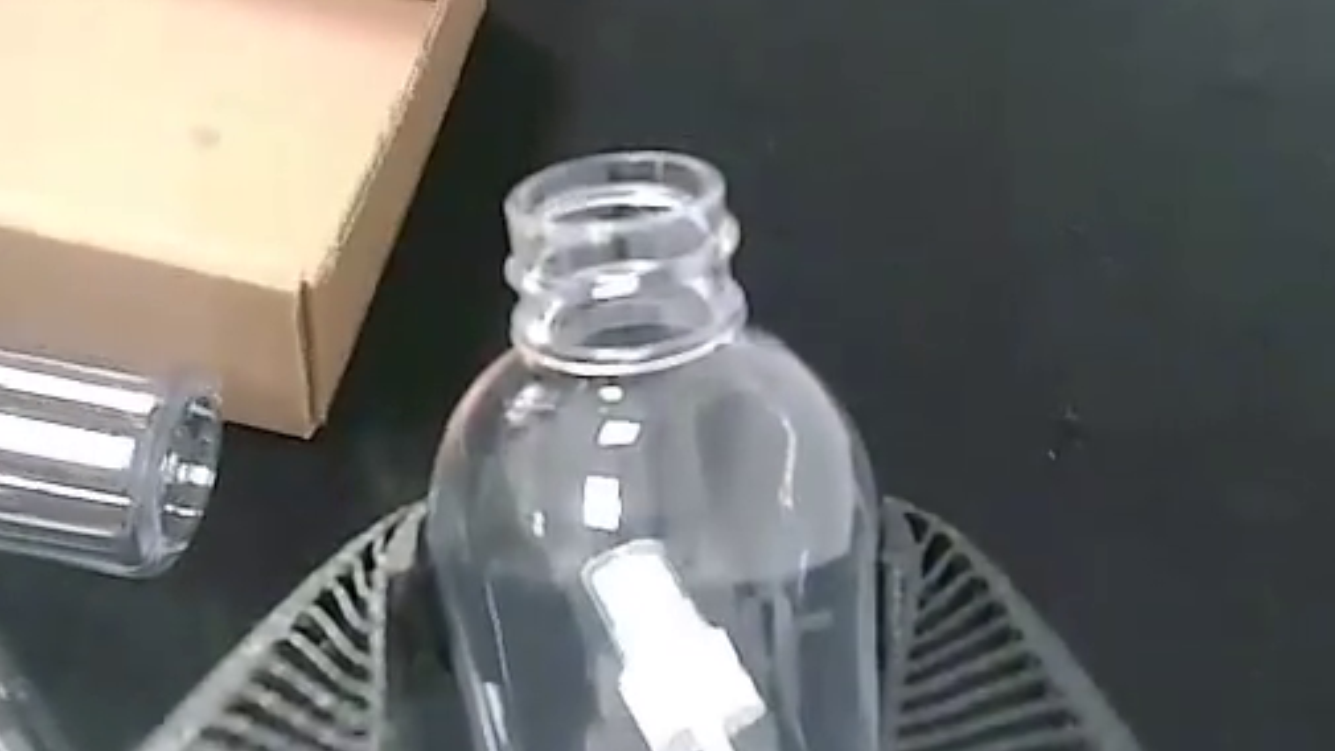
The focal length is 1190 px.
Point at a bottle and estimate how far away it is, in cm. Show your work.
Position in the image: (651, 530)
Edges: (438, 570), (874, 561)
Apparent span = √((874 − 438)² + (570 − 561)²) = 436 px
True span ≈ 4.1 cm
Depth = focal length × true span / apparent span = 1190 × 4.1 / 436 = 11.2 cm
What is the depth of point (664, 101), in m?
0.319
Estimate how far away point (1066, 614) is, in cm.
25.0
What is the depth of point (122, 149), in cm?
28.3
